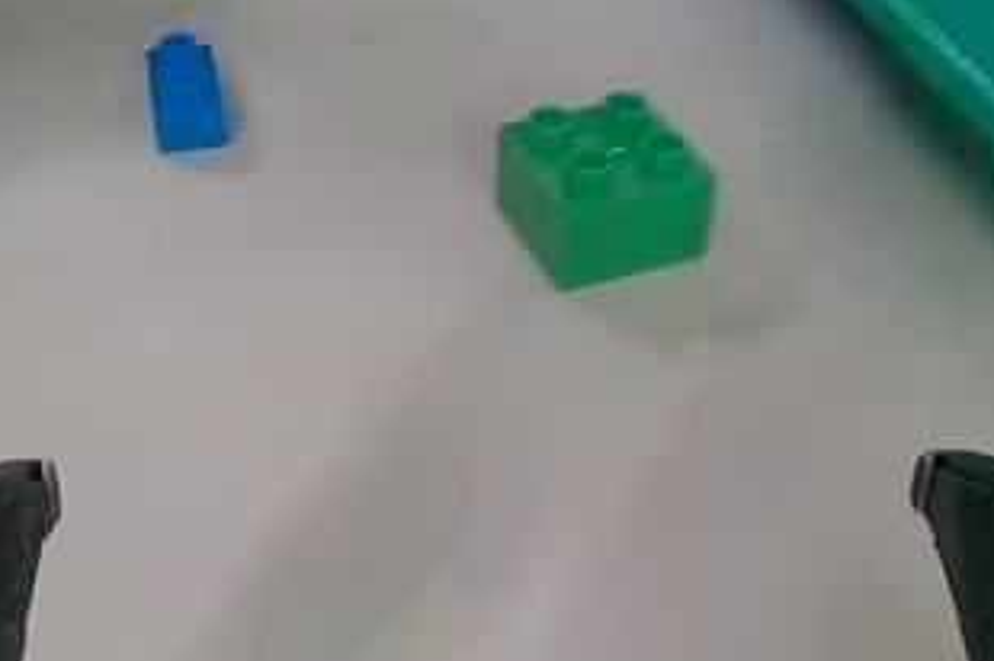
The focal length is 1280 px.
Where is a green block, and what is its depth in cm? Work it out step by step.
Pixel: (610, 190)
Endpoints: (502, 212), (708, 162)
Span in pixels = √((708 - 502)² + (212 - 162)²) = 212 px
True span ≈ 4.1 cm
Depth = focal length × true span / span in pixels = 1280 × 4.1 / 212 = 24.8 cm
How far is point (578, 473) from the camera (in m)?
0.209
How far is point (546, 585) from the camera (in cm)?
19.2
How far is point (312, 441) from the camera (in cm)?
21.6
